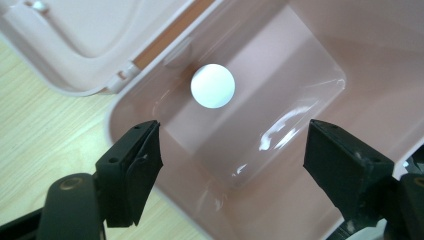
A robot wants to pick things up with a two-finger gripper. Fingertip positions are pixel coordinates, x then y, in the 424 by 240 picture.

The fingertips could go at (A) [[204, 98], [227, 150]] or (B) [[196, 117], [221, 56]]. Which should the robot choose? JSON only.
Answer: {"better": "B", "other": "finger_hits_object"}

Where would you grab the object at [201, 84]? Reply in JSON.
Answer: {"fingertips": [[198, 59], [221, 114]]}

